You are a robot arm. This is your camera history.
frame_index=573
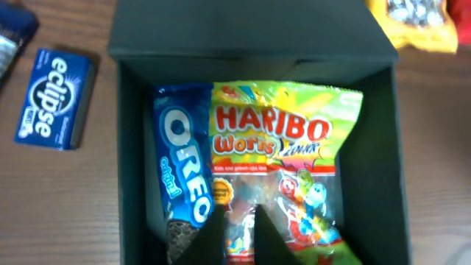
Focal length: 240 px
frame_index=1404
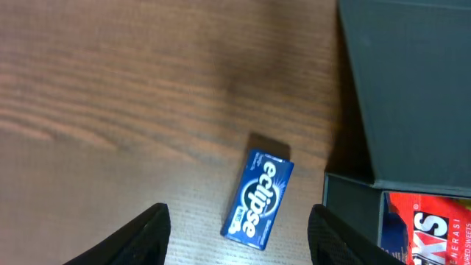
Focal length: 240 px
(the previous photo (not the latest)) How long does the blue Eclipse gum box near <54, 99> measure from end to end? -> 77 mm
